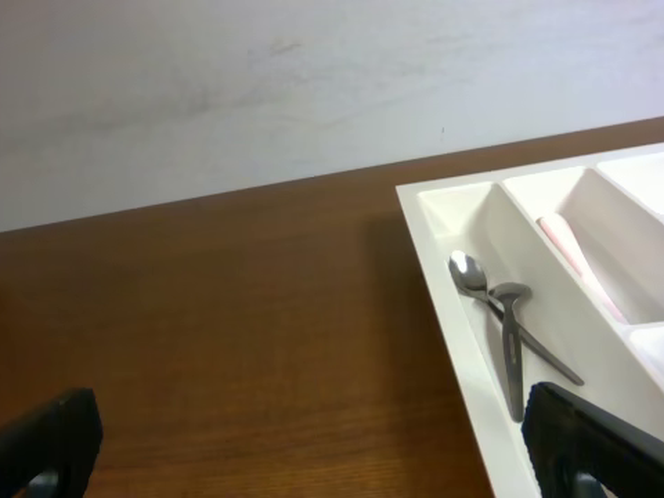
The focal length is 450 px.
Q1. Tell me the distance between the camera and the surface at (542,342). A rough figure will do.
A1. Approximately 0.31 m

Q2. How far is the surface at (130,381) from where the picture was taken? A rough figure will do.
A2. Approximately 0.34 m

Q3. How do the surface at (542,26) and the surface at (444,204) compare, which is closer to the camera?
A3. The surface at (444,204)

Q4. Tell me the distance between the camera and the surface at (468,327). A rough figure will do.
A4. Approximately 0.27 m

